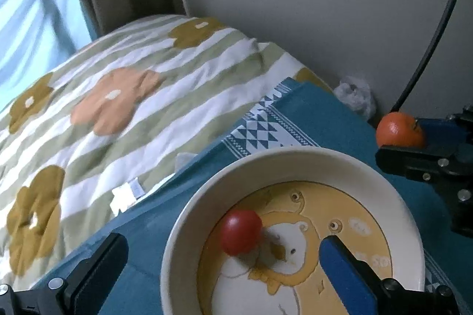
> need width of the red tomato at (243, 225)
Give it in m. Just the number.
0.028
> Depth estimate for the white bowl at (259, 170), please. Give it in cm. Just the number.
17.9
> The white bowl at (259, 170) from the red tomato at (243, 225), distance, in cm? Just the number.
4.8
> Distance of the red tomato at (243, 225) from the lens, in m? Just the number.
0.155
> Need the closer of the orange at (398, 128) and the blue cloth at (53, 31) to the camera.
orange
